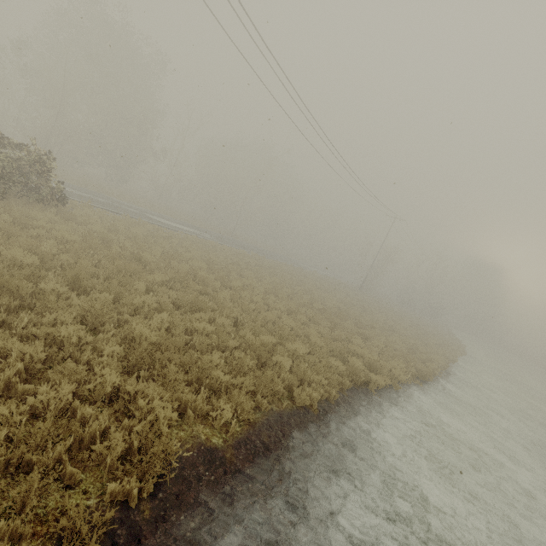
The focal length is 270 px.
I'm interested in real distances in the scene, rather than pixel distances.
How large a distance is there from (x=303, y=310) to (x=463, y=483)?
9028mm

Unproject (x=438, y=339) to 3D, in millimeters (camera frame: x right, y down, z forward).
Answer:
(15892, 6447, 26281)

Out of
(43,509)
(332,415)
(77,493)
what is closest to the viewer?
(43,509)

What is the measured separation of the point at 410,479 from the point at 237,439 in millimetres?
4324

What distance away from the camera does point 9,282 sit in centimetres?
545

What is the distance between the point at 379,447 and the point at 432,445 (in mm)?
2614

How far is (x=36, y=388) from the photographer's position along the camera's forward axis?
4.09m

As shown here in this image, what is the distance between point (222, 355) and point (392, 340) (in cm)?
1232

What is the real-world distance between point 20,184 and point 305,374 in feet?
46.7

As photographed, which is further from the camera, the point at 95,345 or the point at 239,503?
the point at 95,345

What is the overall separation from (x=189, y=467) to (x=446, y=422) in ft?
32.9

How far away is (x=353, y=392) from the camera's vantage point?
348 inches

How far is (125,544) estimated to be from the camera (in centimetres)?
296

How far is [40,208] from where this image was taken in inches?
460

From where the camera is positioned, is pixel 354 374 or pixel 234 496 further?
pixel 354 374

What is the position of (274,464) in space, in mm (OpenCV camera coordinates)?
(23, 3393, 4836)

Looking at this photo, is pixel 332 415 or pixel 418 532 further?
pixel 332 415

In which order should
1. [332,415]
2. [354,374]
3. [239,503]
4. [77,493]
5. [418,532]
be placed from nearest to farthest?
1. [77,493]
2. [239,503]
3. [418,532]
4. [332,415]
5. [354,374]

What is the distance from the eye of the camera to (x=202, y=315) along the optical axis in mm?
8008
